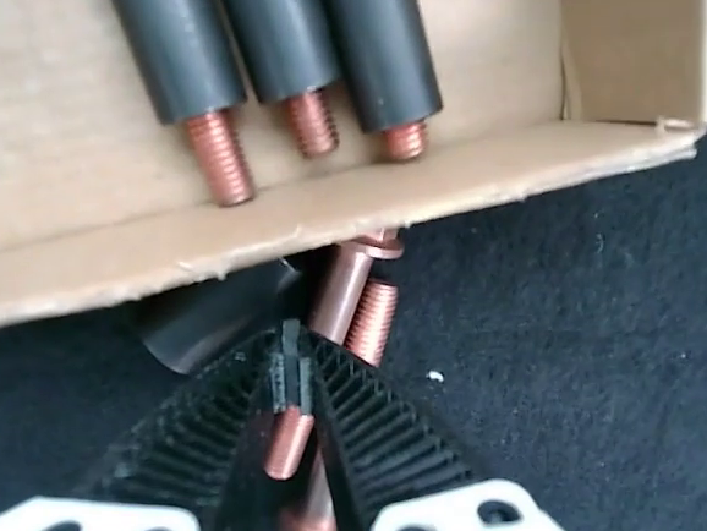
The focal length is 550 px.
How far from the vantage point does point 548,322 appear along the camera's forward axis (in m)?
0.164

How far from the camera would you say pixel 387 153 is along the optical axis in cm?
13.7

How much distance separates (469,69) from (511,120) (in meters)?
0.017

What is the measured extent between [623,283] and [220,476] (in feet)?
0.423

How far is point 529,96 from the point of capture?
139 millimetres

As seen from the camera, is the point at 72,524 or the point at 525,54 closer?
the point at 72,524

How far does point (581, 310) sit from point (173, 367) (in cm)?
11.6

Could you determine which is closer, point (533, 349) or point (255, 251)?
point (255, 251)

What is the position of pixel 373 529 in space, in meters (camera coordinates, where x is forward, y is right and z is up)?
(0.076, 0.003, -0.036)

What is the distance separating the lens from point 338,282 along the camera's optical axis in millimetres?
139

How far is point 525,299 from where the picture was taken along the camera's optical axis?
0.529 feet

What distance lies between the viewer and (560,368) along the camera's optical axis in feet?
0.556

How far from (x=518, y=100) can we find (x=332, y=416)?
90mm

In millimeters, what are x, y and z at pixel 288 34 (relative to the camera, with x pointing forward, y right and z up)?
(115, -14, 48)

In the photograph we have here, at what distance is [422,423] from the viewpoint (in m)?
0.099

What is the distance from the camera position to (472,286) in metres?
0.157

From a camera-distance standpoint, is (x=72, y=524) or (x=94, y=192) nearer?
(x=72, y=524)

